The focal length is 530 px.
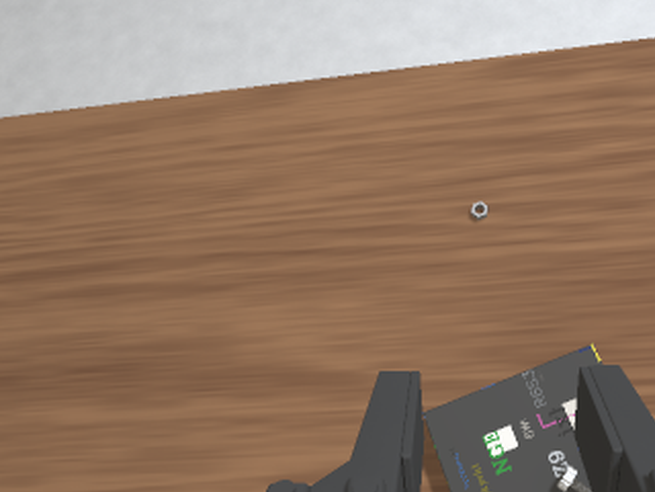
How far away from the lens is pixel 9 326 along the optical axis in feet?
1.394

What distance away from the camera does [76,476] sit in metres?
0.363

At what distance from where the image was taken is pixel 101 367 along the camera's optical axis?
38.6 centimetres

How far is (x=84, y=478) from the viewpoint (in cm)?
36.0

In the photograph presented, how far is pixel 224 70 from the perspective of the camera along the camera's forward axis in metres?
1.440

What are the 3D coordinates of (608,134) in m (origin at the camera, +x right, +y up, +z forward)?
(0.185, 0.074, 0.317)

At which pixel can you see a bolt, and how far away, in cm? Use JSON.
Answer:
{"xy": [574, 482], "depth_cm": 22.8}

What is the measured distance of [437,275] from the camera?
1.065 ft

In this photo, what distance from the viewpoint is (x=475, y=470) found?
0.837 feet

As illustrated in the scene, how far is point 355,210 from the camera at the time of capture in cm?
36.3
